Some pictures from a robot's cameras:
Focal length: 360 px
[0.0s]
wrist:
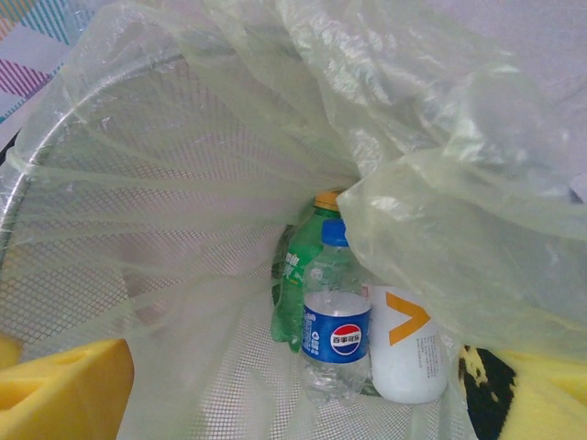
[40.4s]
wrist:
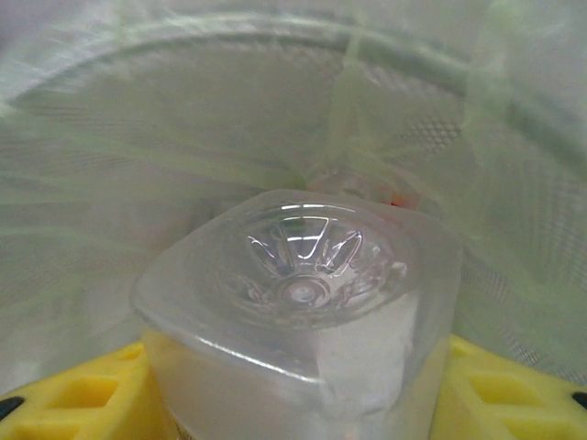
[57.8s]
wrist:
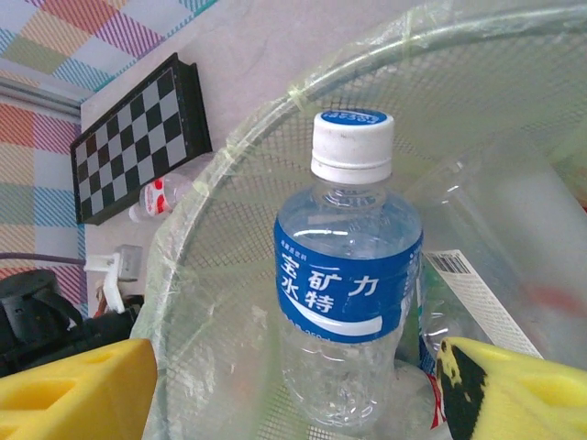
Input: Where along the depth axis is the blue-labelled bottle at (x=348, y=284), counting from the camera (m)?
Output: about 0.137 meters
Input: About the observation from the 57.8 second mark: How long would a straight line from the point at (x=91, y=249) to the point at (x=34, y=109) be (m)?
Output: about 0.353 meters
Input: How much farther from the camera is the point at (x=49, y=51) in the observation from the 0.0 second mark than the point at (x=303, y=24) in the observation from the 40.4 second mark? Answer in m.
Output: 0.507 meters
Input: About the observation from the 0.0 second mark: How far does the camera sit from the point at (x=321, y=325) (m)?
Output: about 0.280 meters
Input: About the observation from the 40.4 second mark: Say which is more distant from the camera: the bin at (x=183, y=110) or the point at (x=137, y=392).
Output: the bin at (x=183, y=110)
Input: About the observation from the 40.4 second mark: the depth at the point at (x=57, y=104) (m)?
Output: about 0.101 meters
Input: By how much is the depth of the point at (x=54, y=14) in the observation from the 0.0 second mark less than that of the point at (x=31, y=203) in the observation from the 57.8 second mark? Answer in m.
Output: 0.238 meters
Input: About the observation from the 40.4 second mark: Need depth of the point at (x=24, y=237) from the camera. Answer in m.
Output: about 0.144 meters
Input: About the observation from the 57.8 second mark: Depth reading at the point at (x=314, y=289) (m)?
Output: about 0.143 meters
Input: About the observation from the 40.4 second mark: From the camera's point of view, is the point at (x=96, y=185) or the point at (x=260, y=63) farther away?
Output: the point at (x=96, y=185)
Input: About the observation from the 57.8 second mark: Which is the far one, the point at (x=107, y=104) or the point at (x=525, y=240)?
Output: the point at (x=107, y=104)
